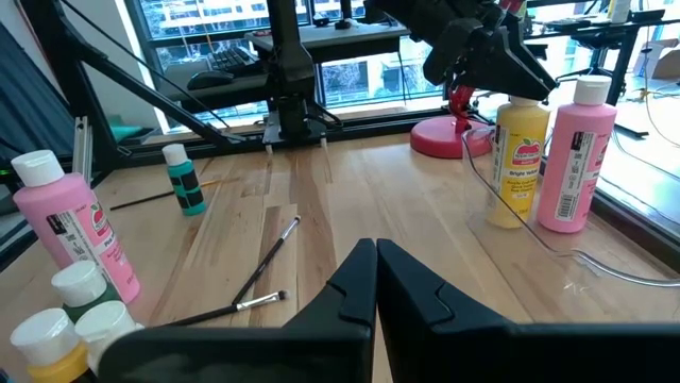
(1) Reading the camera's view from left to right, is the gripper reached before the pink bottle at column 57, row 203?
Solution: no
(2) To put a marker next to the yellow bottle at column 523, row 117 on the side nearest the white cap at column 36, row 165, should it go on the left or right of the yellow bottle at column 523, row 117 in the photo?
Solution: left
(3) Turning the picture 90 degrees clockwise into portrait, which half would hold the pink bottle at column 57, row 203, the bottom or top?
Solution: top
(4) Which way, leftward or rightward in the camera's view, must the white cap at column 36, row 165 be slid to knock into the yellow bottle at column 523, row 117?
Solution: rightward
